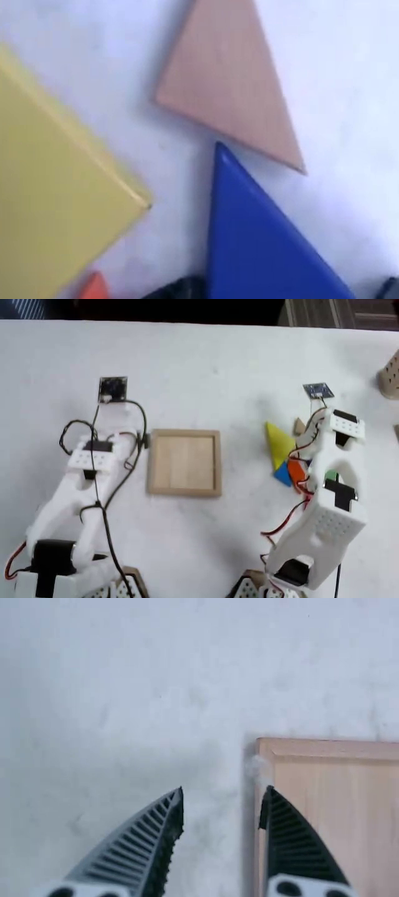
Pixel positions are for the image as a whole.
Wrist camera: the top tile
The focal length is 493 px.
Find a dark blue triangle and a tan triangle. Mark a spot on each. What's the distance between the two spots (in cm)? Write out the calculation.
Dark blue triangle: at (262, 275), depth ≈ 10.6 cm
Tan triangle: at (229, 71), depth ≈ 9.1 cm
Offset in the image plane ≈ 4.0 cm
Depth offset = 10.6 − 9.1 = 1.5 cm
Total distance = √(offset in the image plane² + depth offset²) = √(4.0² + 1.5²) = 4.3 cm
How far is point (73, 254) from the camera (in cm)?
10.2
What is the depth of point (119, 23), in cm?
9.1
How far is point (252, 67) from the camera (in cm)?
9.1
